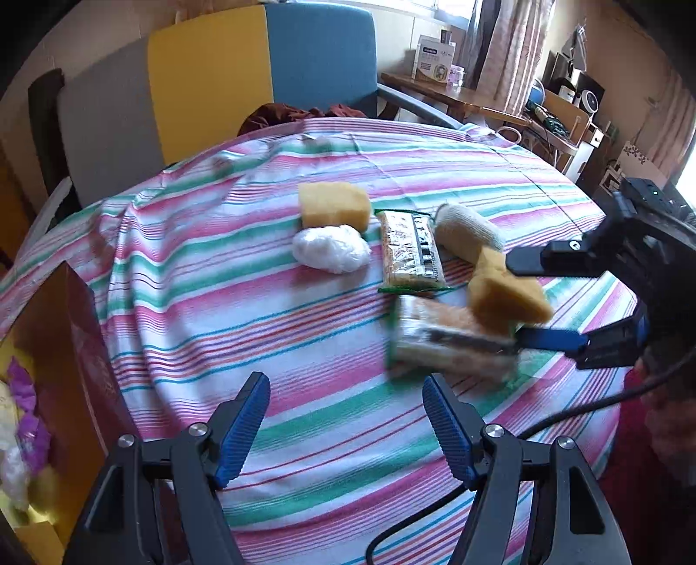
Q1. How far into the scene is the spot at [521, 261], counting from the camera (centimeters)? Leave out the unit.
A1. 11.1

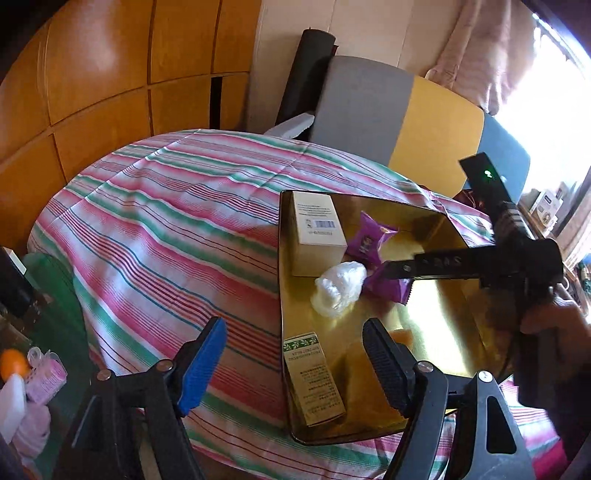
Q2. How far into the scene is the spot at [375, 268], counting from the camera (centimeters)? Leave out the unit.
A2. 26.5

